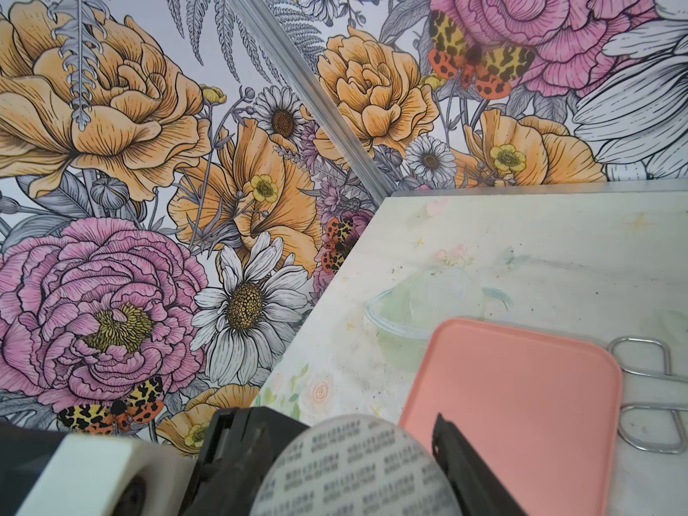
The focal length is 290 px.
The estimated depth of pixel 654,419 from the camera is 258 mm.
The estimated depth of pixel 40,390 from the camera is 499 mm.
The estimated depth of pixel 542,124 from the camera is 446 mm.
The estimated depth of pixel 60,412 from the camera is 517 mm.
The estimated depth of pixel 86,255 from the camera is 512 mm.
